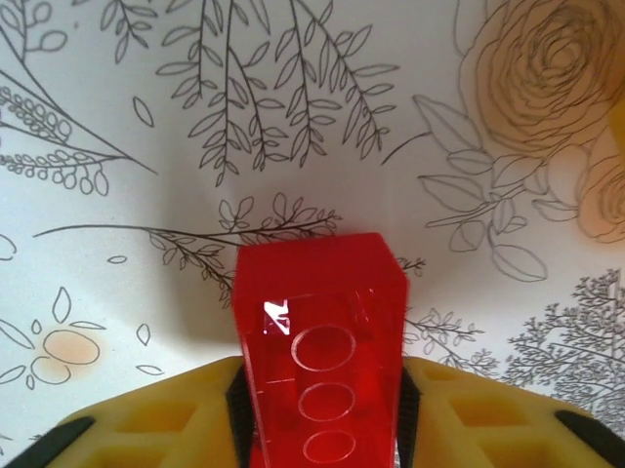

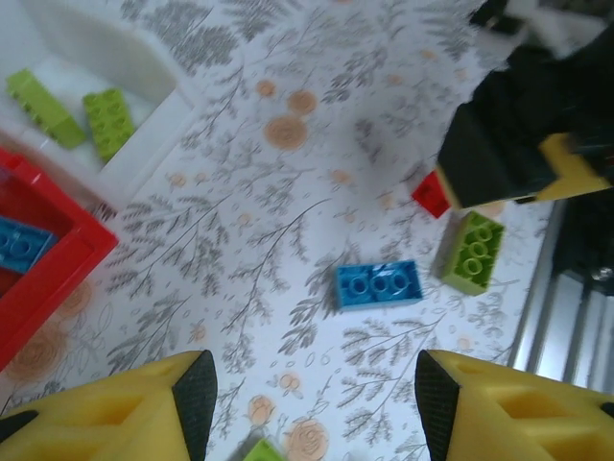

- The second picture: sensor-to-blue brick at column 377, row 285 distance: 29.0 cm
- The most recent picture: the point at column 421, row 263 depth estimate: 31.5 cm
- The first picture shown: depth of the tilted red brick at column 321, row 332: 7.2 cm
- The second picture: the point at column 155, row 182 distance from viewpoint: 31.5 cm
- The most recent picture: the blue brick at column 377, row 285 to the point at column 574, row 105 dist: 17.2 cm
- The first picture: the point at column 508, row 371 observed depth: 11.9 cm
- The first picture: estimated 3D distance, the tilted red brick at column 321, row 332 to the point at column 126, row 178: 5.0 cm
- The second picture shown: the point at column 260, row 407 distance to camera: 25.9 cm
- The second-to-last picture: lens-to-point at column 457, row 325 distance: 10.7 cm
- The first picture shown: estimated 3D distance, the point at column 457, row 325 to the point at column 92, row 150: 9.9 cm
